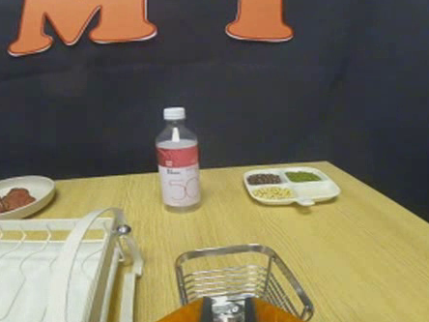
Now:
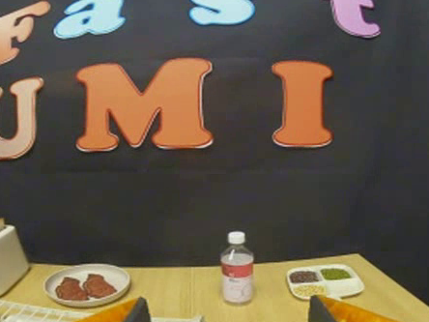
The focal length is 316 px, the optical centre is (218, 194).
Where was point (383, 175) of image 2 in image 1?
[354, 70]
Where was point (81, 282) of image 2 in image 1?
[1, 198]
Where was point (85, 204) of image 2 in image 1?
[10, 110]
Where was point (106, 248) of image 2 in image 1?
[38, 162]
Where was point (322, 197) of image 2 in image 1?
[283, 90]
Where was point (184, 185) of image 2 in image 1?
[118, 75]
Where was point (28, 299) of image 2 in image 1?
out of view
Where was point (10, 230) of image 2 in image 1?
out of view
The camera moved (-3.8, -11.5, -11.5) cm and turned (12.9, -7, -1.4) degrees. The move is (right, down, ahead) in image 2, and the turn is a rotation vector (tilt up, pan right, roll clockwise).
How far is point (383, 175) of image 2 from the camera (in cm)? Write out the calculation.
In image 1: (354, 70)
Lens distortion: too large to triangulate
Depth ~ 74.9 cm
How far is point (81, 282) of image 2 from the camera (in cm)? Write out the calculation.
In image 1: (1, 198)
Lens distortion: too large to triangulate
Depth ~ 65.5 cm
